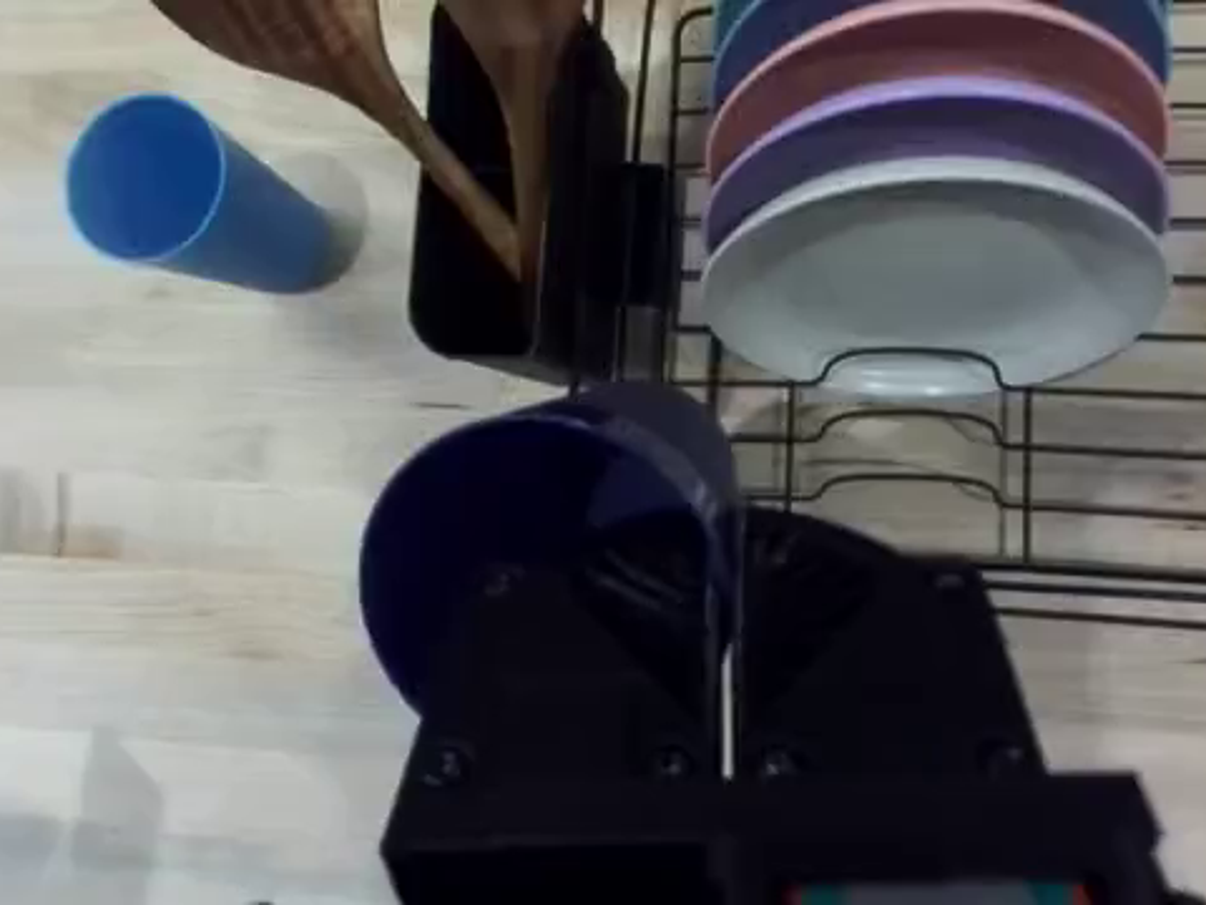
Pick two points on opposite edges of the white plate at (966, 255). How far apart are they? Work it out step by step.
Physical span: about 16.9 cm
Edge pixels: (704, 277), (1169, 277)
Span in the image = 1169 - 704 = 465 px
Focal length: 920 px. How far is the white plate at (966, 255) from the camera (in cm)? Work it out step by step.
Depth = focal length * physical span / span in the image = 920 * 16.9 / 465 = 33.4 cm
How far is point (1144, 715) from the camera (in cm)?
42.2
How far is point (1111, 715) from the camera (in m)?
0.424
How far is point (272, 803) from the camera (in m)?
0.472
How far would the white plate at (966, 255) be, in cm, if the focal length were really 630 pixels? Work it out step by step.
Depth = focal length * physical span / span in the image = 630 * 16.9 / 465 = 22.9 cm
